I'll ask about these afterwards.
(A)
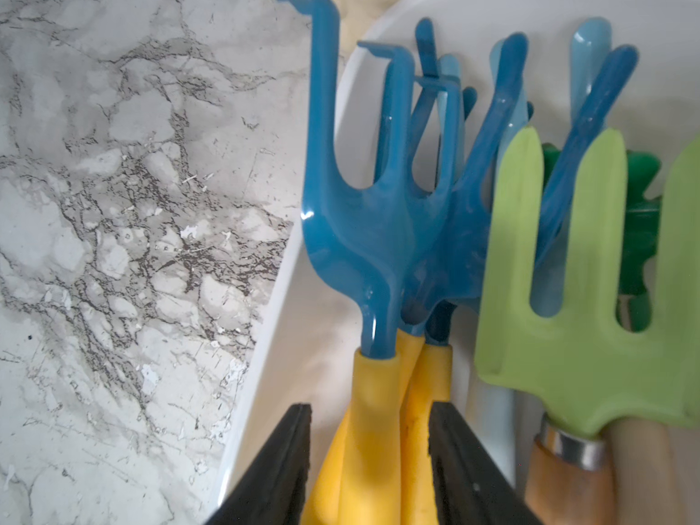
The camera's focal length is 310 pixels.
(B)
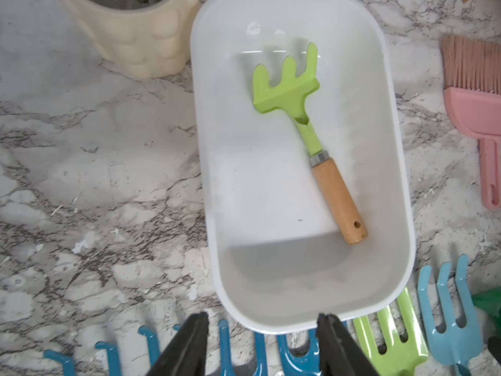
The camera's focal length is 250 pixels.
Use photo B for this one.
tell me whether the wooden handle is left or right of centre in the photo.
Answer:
right
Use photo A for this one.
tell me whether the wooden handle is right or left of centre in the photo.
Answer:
right
